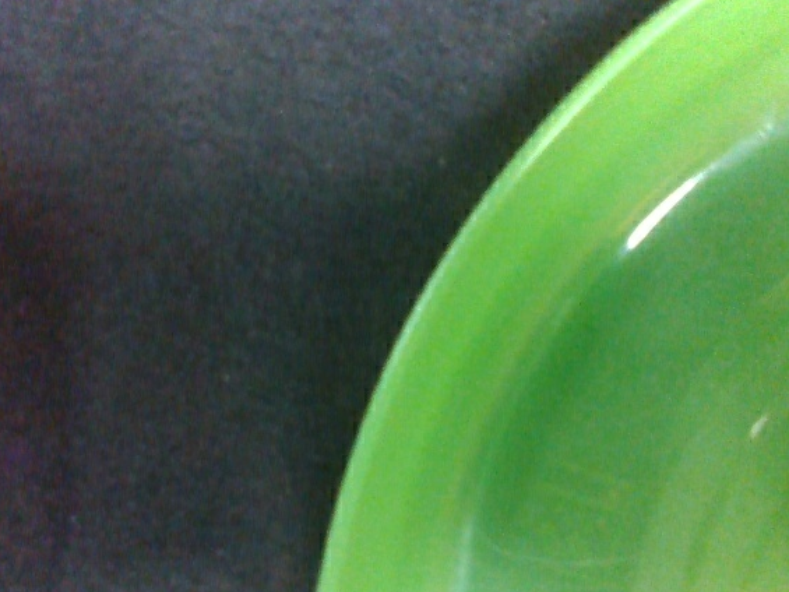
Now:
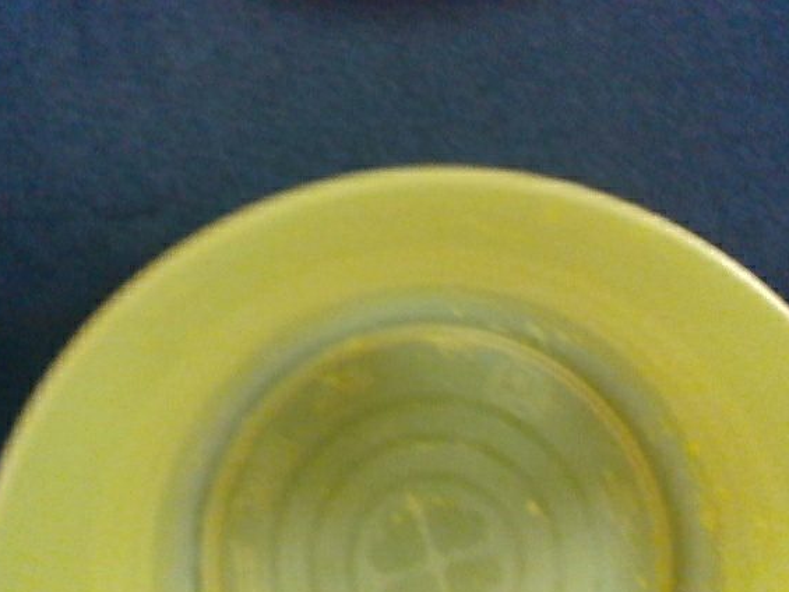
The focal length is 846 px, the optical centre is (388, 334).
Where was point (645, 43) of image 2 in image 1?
out of view
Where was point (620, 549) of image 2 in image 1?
out of view
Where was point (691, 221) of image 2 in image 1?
out of view
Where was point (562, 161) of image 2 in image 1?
out of view
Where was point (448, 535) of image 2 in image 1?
out of view
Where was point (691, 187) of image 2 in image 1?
out of view
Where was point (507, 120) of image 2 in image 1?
out of view
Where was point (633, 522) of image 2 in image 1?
out of view
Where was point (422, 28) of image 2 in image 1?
out of view
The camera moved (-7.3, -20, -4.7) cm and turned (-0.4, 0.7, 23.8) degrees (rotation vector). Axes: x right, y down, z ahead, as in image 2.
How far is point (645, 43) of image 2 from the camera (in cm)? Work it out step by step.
In image 1: out of view, so can't triangulate
Depth ≈ 15.1 cm
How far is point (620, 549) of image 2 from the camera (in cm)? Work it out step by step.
In image 1: out of view, so can't triangulate
Depth ≈ 15.0 cm
